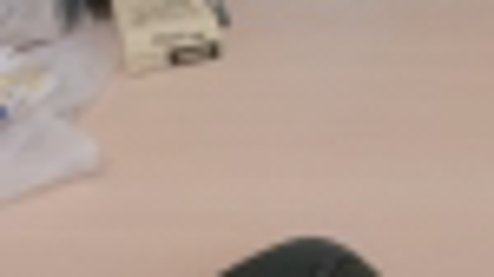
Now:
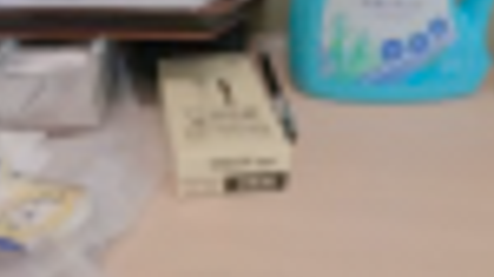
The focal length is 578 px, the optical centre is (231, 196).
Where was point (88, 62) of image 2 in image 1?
out of view
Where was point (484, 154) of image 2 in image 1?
[395, 16]
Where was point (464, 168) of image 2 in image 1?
[377, 27]
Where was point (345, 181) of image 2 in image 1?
[272, 46]
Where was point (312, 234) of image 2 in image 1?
[244, 83]
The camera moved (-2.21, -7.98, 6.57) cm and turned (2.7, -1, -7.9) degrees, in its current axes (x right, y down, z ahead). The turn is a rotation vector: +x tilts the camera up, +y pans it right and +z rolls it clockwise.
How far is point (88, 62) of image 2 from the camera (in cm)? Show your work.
Match in image 1: out of view, so can't triangulate
Estimated depth ≈ 38.4 cm
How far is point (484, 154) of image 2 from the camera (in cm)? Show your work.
Match in image 1: (395, 16)
Lens distortion: too large to triangulate
Estimated depth ≈ 40.6 cm
